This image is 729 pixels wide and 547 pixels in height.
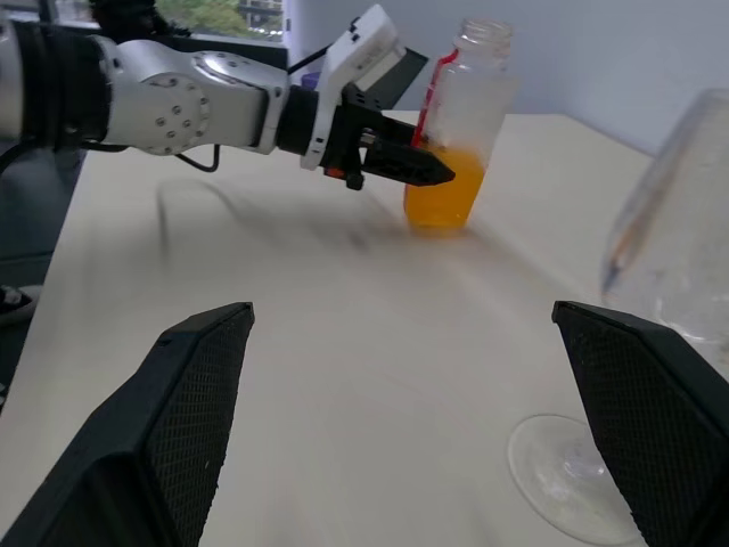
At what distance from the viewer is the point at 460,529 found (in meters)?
0.194

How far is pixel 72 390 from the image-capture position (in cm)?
22.5

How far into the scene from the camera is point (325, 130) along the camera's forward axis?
33.1 centimetres

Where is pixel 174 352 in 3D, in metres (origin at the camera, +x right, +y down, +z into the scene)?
(-0.030, 0.013, 0.073)

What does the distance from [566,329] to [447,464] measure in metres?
0.143

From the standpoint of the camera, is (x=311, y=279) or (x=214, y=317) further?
(x=311, y=279)

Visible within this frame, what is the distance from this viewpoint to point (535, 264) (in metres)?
0.387

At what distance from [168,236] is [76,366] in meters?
0.132

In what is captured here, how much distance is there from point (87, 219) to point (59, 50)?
13.2cm

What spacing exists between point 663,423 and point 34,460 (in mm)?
233

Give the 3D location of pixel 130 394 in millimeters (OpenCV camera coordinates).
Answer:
(-33, 17, 64)

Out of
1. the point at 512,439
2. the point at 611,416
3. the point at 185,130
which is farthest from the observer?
the point at 185,130

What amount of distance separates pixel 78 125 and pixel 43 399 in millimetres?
163

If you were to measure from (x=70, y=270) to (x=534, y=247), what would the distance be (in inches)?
14.71

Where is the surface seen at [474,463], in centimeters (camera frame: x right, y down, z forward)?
(5.8, 9.3, 22.1)

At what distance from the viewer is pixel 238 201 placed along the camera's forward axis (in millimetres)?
404

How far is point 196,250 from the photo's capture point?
33.4cm

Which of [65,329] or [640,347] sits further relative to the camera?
[65,329]

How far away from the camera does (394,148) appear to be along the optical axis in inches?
13.80

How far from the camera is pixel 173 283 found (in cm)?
30.1

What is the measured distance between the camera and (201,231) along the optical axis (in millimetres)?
355

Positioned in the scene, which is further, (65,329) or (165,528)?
(65,329)

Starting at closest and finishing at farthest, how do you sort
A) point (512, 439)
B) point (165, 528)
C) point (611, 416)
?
point (165, 528)
point (611, 416)
point (512, 439)
